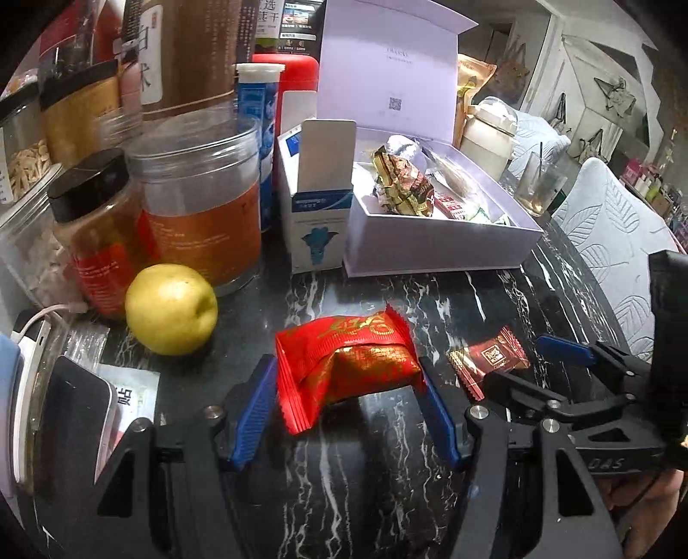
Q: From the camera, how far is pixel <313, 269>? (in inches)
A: 8.0 in.
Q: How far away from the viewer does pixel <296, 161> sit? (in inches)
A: 6.8 in.
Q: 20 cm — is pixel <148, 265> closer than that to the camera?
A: Yes.
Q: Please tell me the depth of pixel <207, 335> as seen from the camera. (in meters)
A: 0.136 m.
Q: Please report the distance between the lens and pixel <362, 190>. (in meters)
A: 0.297 m.
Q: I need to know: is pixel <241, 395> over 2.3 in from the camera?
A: Yes.
